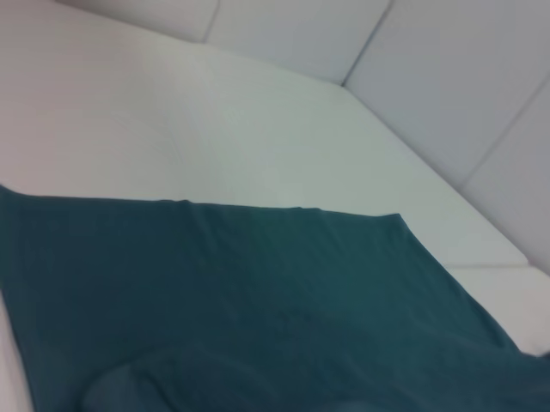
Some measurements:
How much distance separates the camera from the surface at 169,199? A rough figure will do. About 21 in
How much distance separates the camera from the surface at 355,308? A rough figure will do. About 20 in
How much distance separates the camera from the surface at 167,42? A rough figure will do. About 36 in
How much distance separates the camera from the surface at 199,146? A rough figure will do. About 26 in
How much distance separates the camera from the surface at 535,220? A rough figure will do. About 35 in
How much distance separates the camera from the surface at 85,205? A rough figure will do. About 18 in
